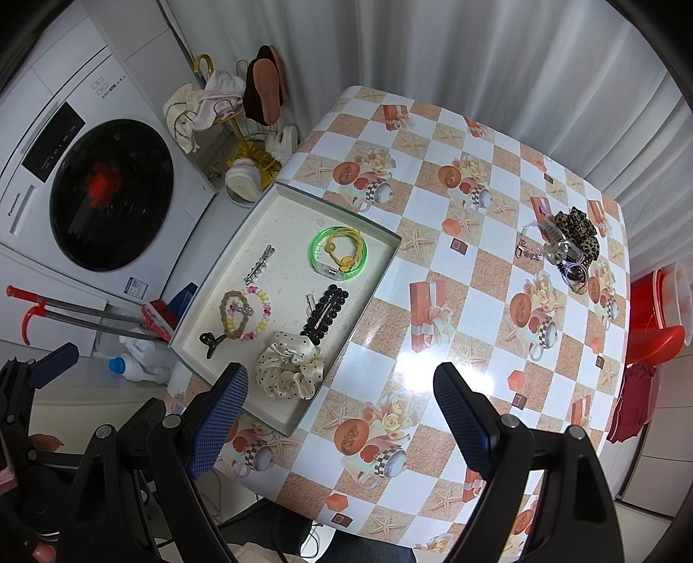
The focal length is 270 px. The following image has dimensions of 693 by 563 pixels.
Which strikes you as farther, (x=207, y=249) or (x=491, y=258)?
(x=207, y=249)

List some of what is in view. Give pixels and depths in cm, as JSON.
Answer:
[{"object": "desk", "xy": [433, 277], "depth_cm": 36.0}]

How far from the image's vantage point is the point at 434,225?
38.0cm

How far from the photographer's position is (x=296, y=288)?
362 mm

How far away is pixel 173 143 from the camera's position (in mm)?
701

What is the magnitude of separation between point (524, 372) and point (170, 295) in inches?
47.97

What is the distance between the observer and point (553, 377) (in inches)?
11.95

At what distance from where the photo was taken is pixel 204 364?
34.5cm

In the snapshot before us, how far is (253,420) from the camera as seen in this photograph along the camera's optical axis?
0.326 m

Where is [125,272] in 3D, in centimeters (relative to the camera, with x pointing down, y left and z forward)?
(-8.3, 77.2, 73.2)

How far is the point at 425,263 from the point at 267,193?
25.7 cm

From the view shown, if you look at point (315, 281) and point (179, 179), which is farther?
point (179, 179)

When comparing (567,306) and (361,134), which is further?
(361,134)

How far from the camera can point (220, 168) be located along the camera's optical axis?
1145 millimetres

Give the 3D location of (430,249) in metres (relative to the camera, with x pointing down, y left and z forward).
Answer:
(-0.068, -0.133, 0.371)

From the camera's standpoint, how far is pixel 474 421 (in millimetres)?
74

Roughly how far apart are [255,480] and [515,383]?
400 mm

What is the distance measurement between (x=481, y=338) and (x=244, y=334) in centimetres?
32.9
